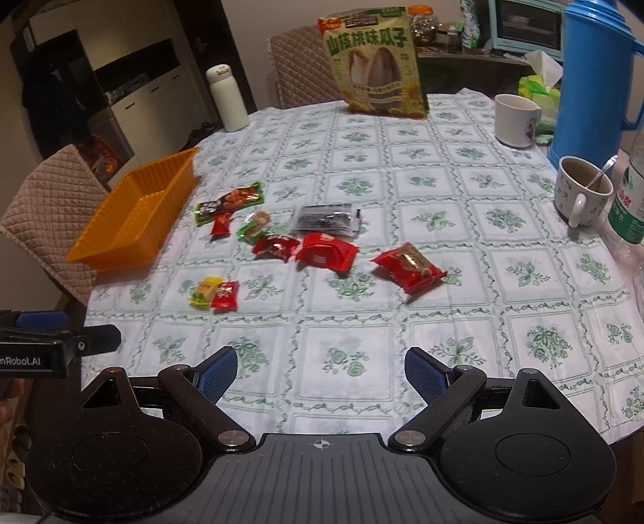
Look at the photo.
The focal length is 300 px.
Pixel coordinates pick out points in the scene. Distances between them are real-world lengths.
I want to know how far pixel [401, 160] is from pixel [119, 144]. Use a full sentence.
The straight-line distance between pixel [401, 160] and pixel [119, 144] is 2346 mm.
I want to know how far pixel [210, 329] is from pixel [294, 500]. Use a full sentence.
The straight-line distance between pixel [210, 329] and pixel [294, 500] is 301 mm.
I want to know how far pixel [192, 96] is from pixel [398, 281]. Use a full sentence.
The straight-line distance between pixel [192, 96] and pixel [398, 281] is 3341 mm.
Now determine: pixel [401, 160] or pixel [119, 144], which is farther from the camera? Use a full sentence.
Given pixel [401, 160] and pixel [119, 144], the farther one from the lens is pixel [119, 144].
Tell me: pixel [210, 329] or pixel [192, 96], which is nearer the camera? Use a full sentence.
In the comparison between pixel [210, 329] and pixel [192, 96], the closer to the camera is pixel [210, 329].
